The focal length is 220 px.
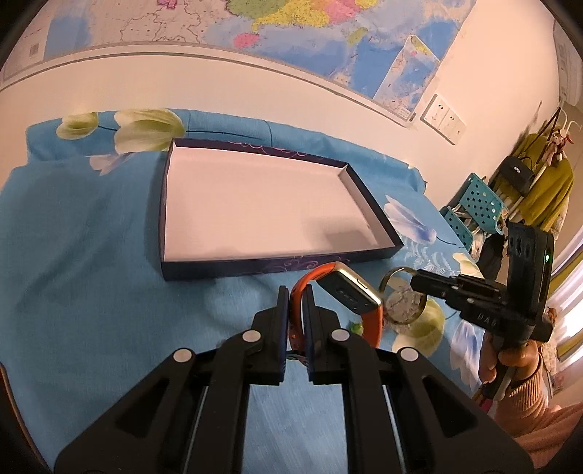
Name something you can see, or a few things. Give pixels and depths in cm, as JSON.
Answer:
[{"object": "orange watch", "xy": [371, 321], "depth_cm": 13.4}, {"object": "shallow rectangular tray", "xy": [254, 268], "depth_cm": 19.5}]

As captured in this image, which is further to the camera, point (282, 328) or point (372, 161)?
point (372, 161)

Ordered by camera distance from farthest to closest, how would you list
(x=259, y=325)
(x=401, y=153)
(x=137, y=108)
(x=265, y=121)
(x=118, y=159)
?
1. (x=401, y=153)
2. (x=265, y=121)
3. (x=137, y=108)
4. (x=118, y=159)
5. (x=259, y=325)

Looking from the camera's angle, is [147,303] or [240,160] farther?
[240,160]

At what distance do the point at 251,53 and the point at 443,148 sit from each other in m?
0.645

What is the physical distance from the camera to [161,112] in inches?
10.33

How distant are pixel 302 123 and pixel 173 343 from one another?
1.312ft

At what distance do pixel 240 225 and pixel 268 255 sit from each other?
46 millimetres

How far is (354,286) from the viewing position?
5.11 inches

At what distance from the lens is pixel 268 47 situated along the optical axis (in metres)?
0.254

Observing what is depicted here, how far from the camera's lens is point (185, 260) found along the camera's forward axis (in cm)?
18.6

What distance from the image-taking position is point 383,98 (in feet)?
1.269

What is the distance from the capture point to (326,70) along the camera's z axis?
31.2 cm

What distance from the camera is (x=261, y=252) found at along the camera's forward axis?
0.747 feet

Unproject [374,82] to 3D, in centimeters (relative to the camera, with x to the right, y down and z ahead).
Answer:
(16.2, -30.3, 35.1)

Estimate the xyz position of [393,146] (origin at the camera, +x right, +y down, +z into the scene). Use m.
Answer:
(0.260, -0.229, 0.510)

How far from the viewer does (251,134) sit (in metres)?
0.346

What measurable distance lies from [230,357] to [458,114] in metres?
0.769
